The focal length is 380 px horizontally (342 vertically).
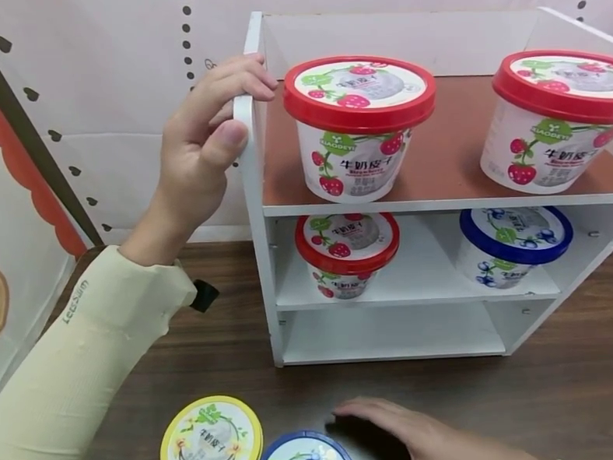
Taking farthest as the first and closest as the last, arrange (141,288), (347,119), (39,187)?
(39,187)
(141,288)
(347,119)

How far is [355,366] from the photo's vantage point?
510mm

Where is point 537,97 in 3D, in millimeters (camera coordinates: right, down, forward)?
(145, -92, 238)

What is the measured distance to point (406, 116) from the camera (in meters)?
0.22

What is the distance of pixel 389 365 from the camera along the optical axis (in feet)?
1.67

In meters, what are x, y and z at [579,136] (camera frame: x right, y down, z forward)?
(0.175, -0.066, 0.243)

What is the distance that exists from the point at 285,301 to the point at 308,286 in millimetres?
32

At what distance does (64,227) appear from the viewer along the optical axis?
0.60 metres

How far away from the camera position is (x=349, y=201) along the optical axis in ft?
0.91

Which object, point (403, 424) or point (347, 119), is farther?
point (403, 424)

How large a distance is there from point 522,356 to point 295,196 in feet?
1.41

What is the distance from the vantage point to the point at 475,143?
33.9 centimetres

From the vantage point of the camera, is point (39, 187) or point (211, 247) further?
point (211, 247)

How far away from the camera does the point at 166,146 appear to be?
264 mm

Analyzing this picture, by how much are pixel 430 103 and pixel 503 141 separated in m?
0.08

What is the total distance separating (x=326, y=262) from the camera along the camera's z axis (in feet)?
1.15

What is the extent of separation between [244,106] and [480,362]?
0.48 m

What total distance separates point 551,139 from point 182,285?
0.29 meters

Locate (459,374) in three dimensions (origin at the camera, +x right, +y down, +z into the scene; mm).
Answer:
(199, 210, 494)

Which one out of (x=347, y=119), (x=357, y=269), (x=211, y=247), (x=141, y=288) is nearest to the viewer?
(x=347, y=119)

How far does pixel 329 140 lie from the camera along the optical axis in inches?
9.25

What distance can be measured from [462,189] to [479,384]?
0.33m
